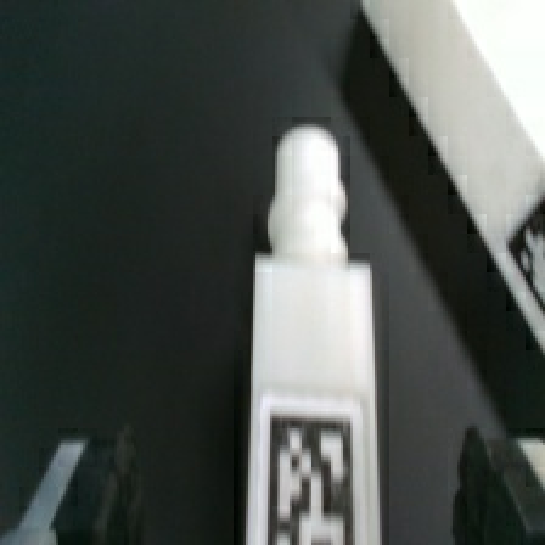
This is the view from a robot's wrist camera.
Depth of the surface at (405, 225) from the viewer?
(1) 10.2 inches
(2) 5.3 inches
2
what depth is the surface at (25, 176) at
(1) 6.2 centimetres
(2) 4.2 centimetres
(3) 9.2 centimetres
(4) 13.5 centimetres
4
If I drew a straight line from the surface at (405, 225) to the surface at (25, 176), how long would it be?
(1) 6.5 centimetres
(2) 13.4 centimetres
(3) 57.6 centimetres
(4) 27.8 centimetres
2
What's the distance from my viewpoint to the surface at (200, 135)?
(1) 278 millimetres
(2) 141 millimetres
2
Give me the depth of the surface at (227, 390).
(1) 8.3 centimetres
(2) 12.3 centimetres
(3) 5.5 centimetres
2
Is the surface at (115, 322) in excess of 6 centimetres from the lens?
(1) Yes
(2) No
1
